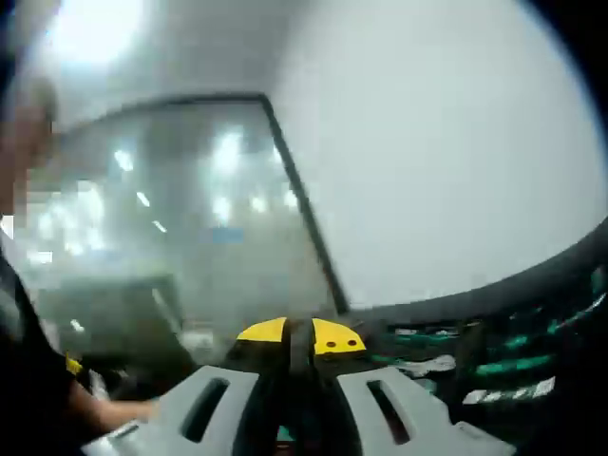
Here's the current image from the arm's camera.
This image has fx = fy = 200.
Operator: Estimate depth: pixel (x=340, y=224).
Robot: ~91.7cm
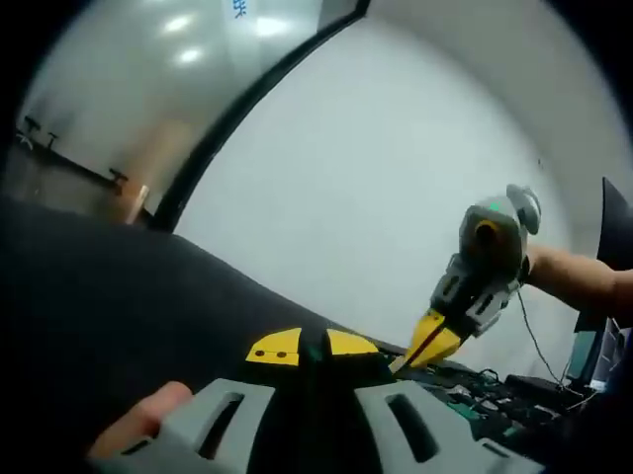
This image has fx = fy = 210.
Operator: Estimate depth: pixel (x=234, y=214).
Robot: ~55.3cm
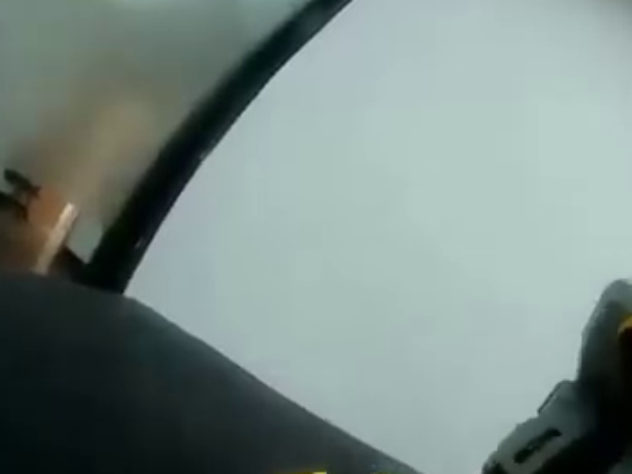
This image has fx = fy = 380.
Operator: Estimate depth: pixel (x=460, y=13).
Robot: ~72.2cm
